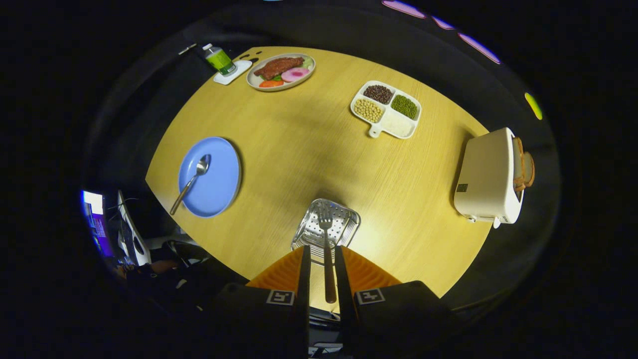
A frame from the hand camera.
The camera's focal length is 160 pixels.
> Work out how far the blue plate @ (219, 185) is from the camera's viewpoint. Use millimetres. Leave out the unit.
326
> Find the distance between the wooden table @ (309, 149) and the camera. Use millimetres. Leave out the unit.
323
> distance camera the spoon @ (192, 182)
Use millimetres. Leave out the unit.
329
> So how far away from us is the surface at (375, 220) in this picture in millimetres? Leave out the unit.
288
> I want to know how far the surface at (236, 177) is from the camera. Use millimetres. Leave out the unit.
317
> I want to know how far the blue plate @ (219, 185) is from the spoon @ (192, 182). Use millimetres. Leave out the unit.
102
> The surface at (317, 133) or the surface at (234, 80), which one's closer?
surface at (317, 133)
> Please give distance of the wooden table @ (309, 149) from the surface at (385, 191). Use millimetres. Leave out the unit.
176
